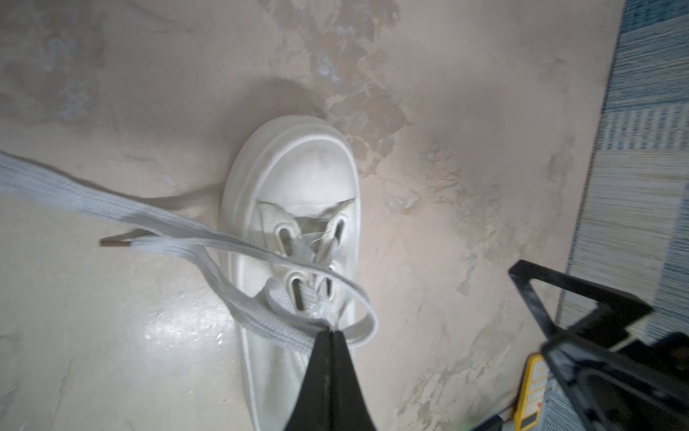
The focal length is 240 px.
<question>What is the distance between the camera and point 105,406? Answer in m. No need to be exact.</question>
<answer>Approximately 0.16 meters</answer>
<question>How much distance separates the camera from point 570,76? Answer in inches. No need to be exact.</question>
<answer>Approximately 14 inches</answer>
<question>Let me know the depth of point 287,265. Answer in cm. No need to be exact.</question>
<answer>Approximately 15 centimeters</answer>
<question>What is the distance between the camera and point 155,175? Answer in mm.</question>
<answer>Approximately 155 millimeters</answer>
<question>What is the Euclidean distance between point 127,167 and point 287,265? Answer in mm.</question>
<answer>Approximately 114 millimeters</answer>
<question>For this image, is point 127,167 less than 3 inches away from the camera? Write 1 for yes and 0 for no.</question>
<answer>0</answer>
